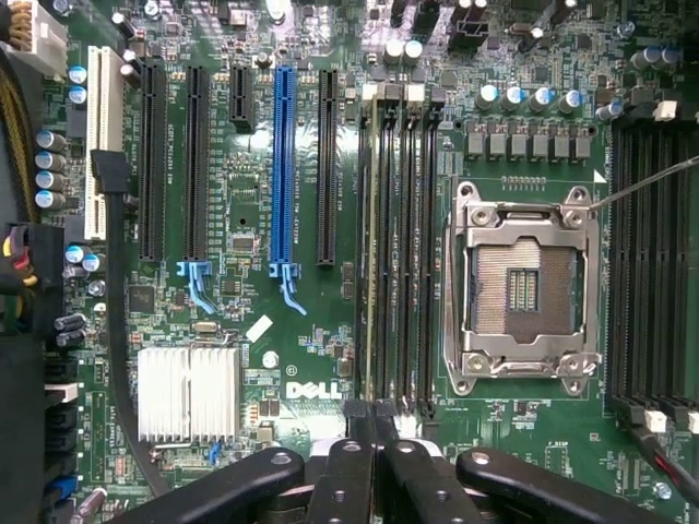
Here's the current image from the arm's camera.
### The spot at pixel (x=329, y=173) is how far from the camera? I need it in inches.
It's roughly 8.0 inches from the lens.

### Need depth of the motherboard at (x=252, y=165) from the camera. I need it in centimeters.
It's about 20.5 centimeters away.

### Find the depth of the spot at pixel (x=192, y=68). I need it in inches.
That's 7.6 inches.

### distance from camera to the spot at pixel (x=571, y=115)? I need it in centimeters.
It's 21.0 centimeters away.

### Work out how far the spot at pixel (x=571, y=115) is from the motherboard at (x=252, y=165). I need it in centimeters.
Straight line: 15.8 centimeters.

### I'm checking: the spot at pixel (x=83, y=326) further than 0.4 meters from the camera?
No

